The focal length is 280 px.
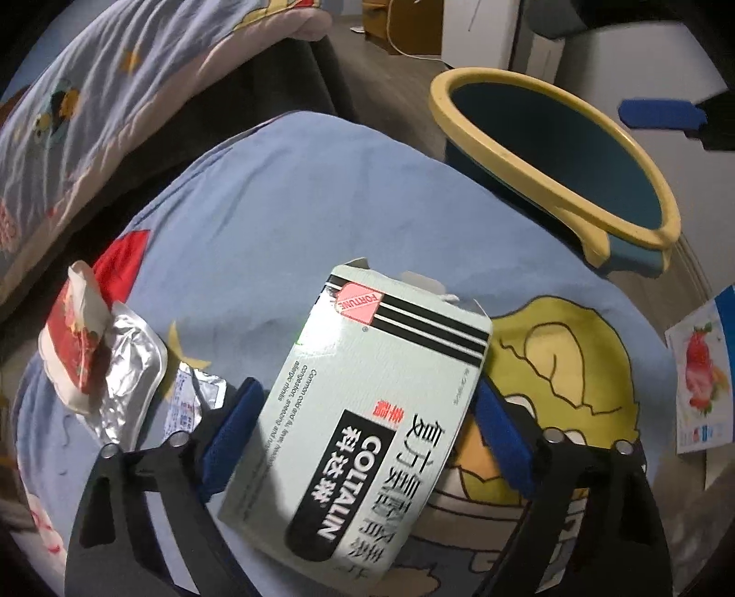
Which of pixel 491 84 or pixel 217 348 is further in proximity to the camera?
pixel 491 84

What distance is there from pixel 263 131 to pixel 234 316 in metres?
0.170

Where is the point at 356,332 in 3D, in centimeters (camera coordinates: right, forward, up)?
(-0.4, 10.3, -1.1)

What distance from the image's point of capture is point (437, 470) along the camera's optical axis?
0.084 meters

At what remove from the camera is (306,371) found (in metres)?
0.096

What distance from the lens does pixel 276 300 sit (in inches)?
5.29

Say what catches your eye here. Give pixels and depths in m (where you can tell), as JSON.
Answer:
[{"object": "red-and-white packet", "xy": [78, 335]}, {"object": "blue cartoon cushion", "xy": [299, 206], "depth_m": 0.161}]

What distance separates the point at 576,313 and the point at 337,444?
13.2 cm

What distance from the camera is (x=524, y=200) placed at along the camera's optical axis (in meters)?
0.151

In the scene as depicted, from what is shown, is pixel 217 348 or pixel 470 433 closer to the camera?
pixel 470 433

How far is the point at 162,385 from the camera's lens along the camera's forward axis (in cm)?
11.8

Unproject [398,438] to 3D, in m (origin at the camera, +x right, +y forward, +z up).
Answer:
(0.010, 0.088, -0.046)

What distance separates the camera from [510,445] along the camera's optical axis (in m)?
0.074

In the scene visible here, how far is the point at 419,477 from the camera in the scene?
82mm

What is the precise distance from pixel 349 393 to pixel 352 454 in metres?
0.021

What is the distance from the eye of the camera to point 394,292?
10.9 centimetres

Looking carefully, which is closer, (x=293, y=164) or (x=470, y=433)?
(x=470, y=433)
